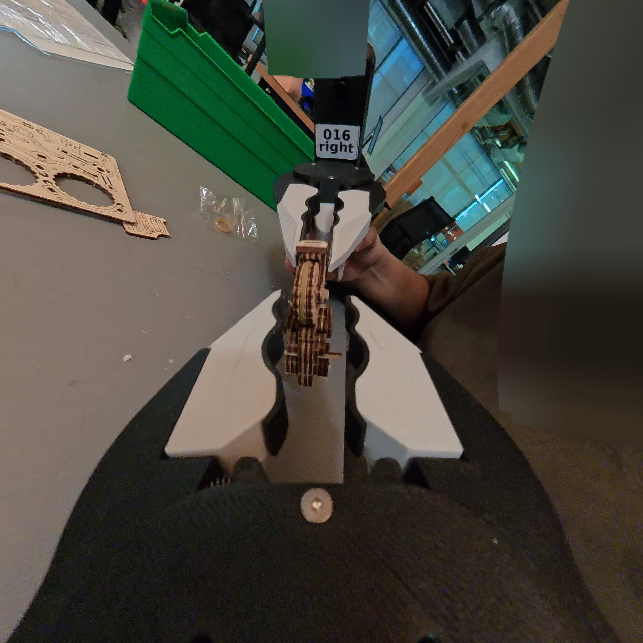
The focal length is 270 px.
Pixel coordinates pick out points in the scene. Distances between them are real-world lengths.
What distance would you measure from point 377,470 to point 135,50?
0.705 m

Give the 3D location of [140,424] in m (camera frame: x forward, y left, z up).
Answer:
(0.069, 0.046, -0.026)

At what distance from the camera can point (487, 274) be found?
1.013ft

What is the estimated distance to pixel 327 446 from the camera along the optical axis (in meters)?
0.214

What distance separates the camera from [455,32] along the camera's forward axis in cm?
378.7

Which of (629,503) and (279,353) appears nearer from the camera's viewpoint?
(279,353)

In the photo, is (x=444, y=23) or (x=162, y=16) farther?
(x=444, y=23)

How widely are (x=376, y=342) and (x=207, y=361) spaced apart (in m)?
0.058

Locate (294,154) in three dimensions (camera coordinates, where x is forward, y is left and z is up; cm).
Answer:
(39.2, 3.9, 24.3)

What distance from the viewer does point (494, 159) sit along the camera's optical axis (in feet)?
16.182

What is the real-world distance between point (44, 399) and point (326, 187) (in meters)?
0.225

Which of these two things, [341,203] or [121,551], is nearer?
[121,551]

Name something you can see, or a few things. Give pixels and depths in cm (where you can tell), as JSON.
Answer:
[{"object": "rubber band", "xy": [218, 228]}, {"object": "grey table", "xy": [104, 313], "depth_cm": 15.6}, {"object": "small layered wooden model", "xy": [308, 330], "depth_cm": 14.3}, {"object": "punched-out wooden sheet", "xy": [62, 167], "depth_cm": 19.4}, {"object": "green bin", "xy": [208, 104], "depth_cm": 34.1}]

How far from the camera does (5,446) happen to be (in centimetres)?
10.1

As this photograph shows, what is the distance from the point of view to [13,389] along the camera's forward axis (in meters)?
0.111

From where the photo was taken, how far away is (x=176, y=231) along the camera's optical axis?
24.5 cm

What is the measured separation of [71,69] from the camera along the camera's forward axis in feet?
0.941

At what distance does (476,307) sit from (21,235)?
36.2 centimetres
